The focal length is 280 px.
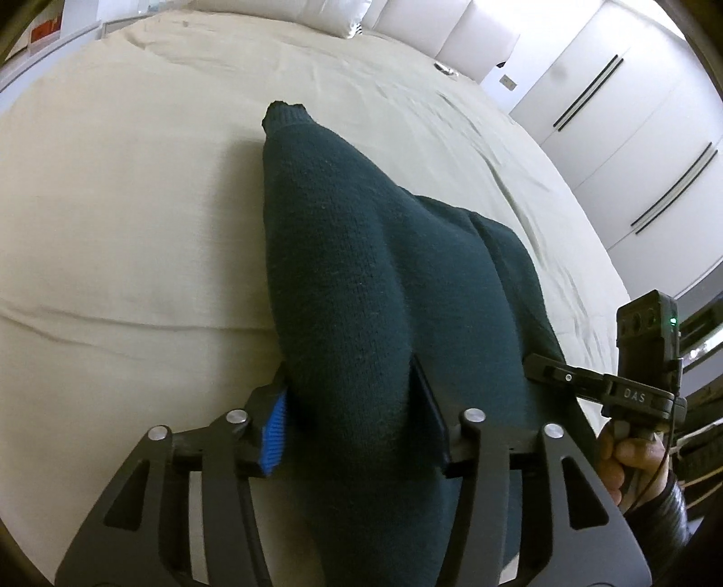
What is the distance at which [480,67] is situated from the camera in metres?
1.415

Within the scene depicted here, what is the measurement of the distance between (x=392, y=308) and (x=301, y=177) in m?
0.076

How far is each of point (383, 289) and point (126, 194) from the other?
0.593 ft

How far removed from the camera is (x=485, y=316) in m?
0.159

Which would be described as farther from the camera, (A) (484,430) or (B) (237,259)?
(B) (237,259)

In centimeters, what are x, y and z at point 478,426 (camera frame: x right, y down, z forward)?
(3.7, 3.9, 6.9)

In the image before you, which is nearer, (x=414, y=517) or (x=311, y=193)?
(x=414, y=517)

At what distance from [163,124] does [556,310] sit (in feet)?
1.572

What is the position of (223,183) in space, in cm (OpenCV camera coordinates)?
(-9.3, -7.7, 17.4)

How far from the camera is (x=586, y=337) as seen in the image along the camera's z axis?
0.304m

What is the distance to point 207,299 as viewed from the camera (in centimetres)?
13.5

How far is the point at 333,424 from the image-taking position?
0.298 feet

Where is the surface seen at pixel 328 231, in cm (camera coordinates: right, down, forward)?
(-1.0, -2.5, 11.3)

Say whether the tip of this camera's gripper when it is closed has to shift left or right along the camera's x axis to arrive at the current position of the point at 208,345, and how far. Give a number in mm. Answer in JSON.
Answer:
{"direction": "left", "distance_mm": 71}

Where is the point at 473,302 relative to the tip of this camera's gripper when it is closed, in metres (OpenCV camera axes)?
(0.073, -0.029, 0.027)

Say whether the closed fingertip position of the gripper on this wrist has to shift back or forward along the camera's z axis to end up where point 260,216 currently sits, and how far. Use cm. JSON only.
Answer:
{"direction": "forward", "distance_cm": 4.4}

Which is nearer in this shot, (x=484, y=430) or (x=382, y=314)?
(x=484, y=430)

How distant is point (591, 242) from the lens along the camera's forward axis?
0.623 m

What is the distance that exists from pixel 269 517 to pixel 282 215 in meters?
0.142

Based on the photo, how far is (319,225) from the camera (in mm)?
114

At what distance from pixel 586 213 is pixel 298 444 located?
247.3cm

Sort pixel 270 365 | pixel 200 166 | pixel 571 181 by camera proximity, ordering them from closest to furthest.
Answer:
1. pixel 270 365
2. pixel 200 166
3. pixel 571 181

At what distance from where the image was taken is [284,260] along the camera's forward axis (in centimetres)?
11.4

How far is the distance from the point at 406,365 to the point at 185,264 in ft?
0.418

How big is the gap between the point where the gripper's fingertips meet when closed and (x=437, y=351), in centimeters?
4.3

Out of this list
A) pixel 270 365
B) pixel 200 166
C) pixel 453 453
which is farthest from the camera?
pixel 200 166

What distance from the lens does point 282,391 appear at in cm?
9.4
